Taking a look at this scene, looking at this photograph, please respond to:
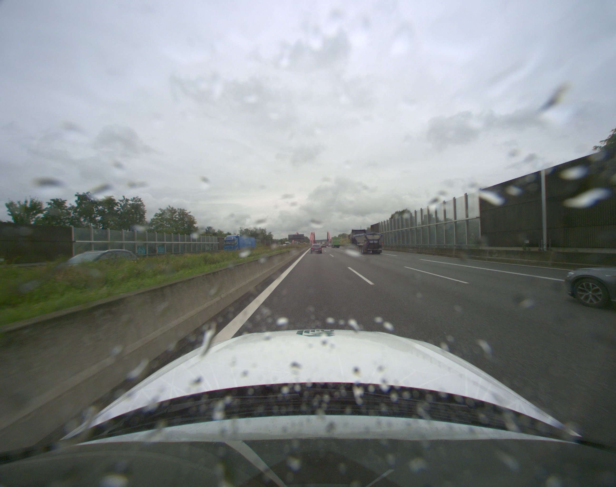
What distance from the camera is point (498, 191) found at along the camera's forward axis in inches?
768

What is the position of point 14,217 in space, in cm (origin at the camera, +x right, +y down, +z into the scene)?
(-3036, -251, 2353)

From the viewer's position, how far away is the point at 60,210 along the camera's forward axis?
48.2m

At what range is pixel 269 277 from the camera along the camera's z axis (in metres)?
10.6

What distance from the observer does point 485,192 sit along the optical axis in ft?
68.8

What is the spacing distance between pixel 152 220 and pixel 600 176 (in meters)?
65.1

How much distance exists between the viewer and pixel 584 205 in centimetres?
1345

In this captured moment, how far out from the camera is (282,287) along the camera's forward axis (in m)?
8.07

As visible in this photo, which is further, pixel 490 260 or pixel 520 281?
pixel 490 260

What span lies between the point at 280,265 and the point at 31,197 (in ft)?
99.2

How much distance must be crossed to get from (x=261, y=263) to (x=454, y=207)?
963 inches

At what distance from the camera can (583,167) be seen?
13420 millimetres

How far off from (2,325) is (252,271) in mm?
6794

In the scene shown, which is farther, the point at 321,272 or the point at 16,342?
the point at 321,272

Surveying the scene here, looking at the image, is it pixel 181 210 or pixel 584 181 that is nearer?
pixel 584 181

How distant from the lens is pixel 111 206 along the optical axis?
51526 mm

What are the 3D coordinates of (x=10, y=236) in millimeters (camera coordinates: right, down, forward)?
(-23342, -392, 17845)

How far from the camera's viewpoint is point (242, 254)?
47.3 feet

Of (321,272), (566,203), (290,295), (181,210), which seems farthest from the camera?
(181,210)

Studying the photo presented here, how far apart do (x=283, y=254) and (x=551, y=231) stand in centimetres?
1769

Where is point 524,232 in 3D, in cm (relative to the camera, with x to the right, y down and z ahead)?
(1589, -71, 1722)

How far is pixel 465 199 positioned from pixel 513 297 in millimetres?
21203

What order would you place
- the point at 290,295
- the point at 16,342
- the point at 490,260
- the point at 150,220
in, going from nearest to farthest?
the point at 16,342
the point at 290,295
the point at 490,260
the point at 150,220
